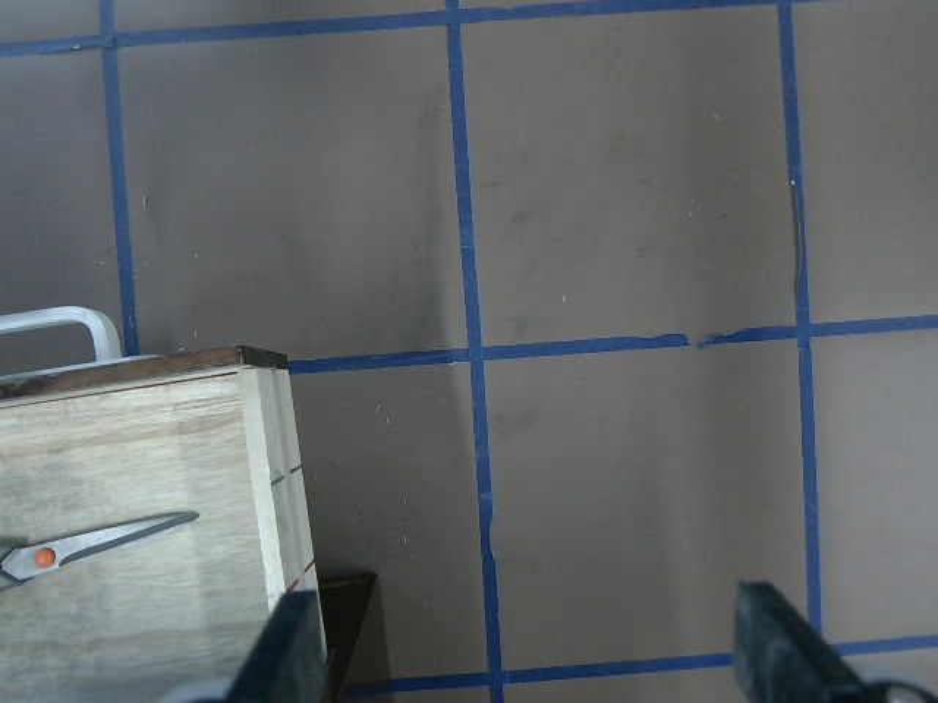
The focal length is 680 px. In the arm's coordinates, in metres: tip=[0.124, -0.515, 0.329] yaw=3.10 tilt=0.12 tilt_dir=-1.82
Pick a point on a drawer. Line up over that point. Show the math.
Drawer: pixel (279, 438)
Going straight down, the gripper lands at: (482, 442)
Gap right in the image ≈ -0.106 m
Gap up in the image ≈ 0.021 m
Image right, in the arm's axes = (cos(yaw), sin(yaw)) = (cos(3.10), sin(3.10)) = (-0.999, 0.042)
Image up, in the arm's axes = (-sin(yaw), cos(yaw)) = (-0.042, -0.999)
Move = gap right × image right + gap up × image up = -0.106 × (-0.999, 0.042) + 0.021 × (-0.042, -0.999) = (0.105, -0.025) m
Goal = tip + move = (0.124, -0.515) + (0.105, -0.025) = (0.229, -0.540) m
Length of the move = √(0.105² + (-0.025)²) = 0.108 m
Already lined up (within 0.02 m)? 0.108 ≥ 0.02, so no
